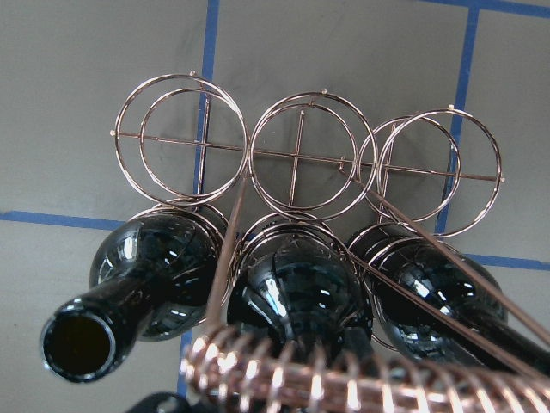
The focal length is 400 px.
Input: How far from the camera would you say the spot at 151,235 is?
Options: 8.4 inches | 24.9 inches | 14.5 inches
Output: 8.4 inches
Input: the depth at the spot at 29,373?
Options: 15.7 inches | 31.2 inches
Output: 15.7 inches
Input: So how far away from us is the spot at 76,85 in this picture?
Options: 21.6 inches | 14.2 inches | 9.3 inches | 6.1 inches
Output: 14.2 inches
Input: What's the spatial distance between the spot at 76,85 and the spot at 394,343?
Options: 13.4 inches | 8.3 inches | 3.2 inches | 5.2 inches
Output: 13.4 inches
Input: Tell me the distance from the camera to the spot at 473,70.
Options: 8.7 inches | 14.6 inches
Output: 14.6 inches
